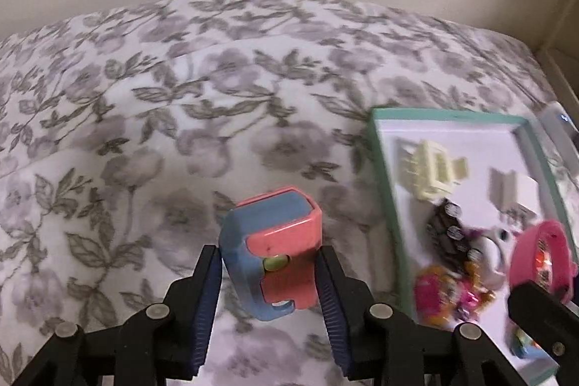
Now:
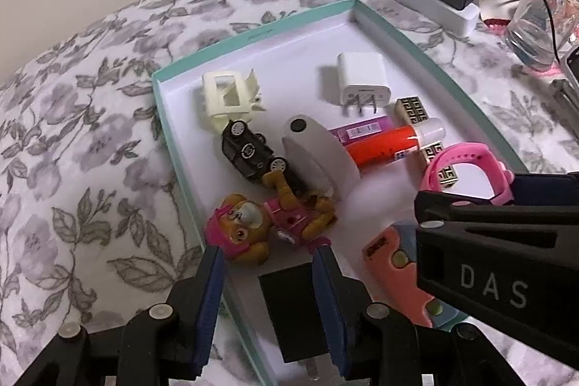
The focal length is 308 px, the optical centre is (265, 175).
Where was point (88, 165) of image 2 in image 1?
[273, 165]
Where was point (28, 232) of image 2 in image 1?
[172, 205]
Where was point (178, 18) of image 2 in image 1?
[375, 47]
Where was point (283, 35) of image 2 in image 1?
[471, 124]
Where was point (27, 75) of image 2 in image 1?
[177, 14]
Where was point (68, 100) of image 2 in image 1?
[246, 74]
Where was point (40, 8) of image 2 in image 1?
out of view
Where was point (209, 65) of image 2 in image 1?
[415, 124]
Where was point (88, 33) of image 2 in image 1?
[263, 5]
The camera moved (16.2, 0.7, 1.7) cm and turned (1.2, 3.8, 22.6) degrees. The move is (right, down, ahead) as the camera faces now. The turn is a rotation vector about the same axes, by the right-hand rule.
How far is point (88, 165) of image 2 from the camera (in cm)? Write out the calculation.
In image 1: (273, 165)
Lens distortion: too large to triangulate
Depth by eye ≈ 27.0 cm
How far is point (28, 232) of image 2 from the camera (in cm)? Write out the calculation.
In image 1: (172, 205)
Lens distortion: too large to triangulate
Depth by eye ≈ 24.5 cm
